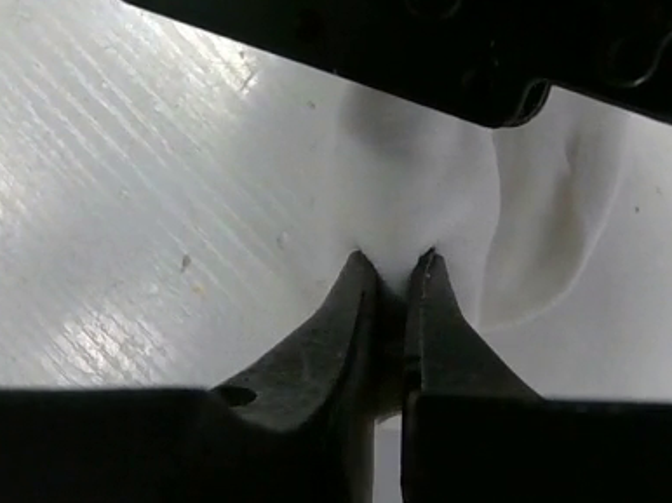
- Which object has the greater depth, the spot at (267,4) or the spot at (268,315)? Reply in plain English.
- The farther one is the spot at (268,315).
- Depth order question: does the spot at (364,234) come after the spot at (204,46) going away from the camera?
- No
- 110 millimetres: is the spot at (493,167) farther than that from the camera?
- Yes
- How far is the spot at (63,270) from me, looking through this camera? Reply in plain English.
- 176 millimetres.
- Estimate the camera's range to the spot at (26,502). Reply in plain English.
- Estimated at 35 millimetres.
